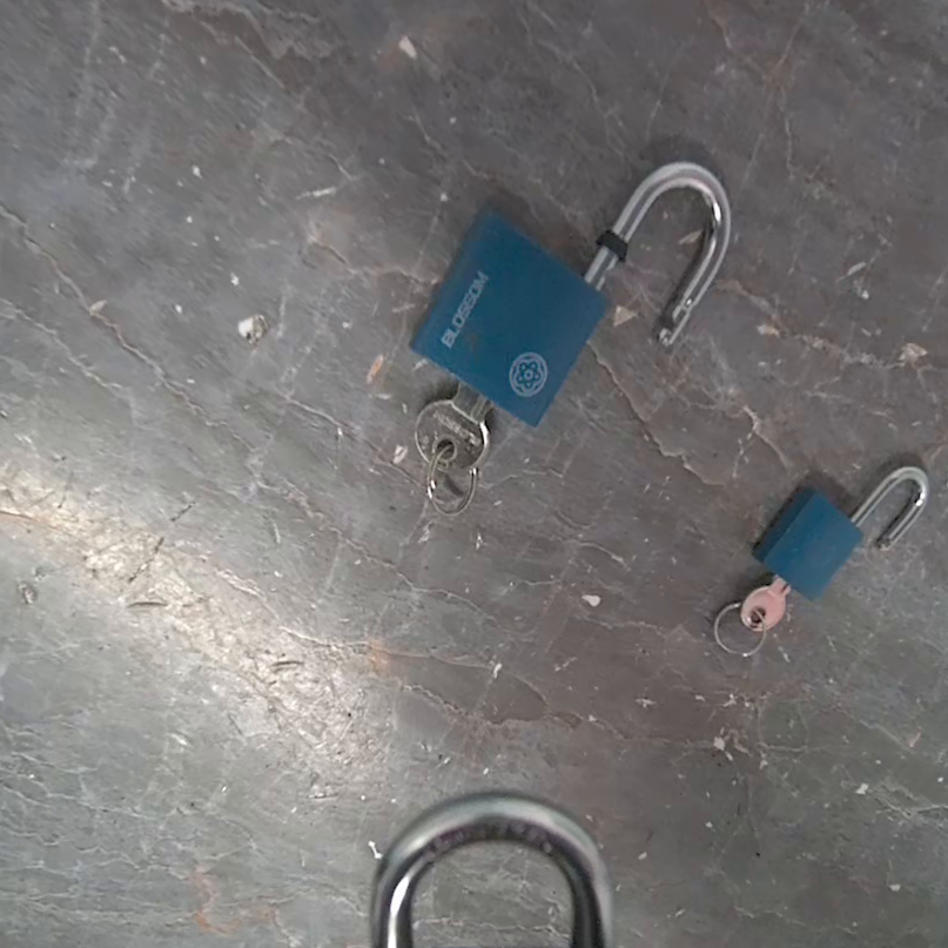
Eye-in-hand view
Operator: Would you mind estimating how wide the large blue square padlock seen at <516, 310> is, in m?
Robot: My estimate is 0.037 m.
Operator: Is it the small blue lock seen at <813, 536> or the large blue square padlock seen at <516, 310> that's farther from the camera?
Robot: The small blue lock.
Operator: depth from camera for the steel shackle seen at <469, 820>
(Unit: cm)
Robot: Roughly 9.0 cm.
